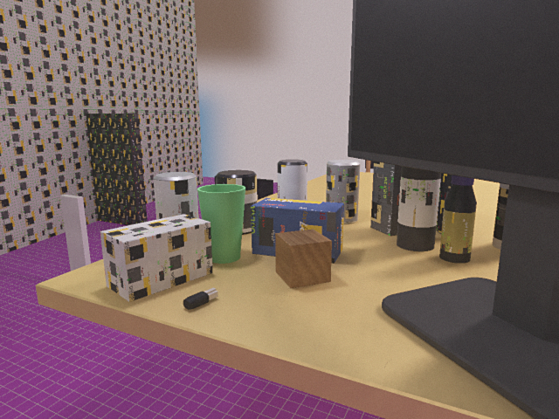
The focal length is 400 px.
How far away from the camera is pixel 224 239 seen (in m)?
0.578

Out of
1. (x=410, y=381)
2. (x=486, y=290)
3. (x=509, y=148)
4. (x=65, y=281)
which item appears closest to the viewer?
(x=410, y=381)

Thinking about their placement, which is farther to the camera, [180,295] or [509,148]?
[180,295]

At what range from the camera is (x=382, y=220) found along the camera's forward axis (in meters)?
0.734

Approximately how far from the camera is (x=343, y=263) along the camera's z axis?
1.933 ft

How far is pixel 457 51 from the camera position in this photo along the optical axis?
414 millimetres

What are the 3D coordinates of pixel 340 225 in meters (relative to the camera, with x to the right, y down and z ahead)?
(0.092, 0.025, 0.608)

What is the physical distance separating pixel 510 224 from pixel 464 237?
0.639 ft

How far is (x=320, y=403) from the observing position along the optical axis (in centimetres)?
135.2

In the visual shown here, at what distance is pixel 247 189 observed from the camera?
71.1cm

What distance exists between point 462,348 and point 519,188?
15.9 centimetres

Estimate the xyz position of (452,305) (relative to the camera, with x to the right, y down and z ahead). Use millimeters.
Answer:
(189, 105, 436)

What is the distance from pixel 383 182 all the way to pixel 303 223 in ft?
0.697

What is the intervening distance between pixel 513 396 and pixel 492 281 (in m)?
0.223

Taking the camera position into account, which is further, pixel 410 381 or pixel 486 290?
pixel 486 290

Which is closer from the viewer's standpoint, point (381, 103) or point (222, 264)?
point (381, 103)

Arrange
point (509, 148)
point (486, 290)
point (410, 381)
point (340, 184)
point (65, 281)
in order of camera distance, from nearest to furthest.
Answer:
point (410, 381) → point (509, 148) → point (486, 290) → point (65, 281) → point (340, 184)

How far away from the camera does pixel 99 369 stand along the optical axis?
60.53 inches

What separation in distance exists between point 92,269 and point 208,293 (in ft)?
0.690

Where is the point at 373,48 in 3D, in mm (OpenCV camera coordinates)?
(126, -217, 539)

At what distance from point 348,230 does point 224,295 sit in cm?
34.1

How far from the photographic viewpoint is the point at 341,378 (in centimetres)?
33.8

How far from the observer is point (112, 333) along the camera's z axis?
1.787 meters
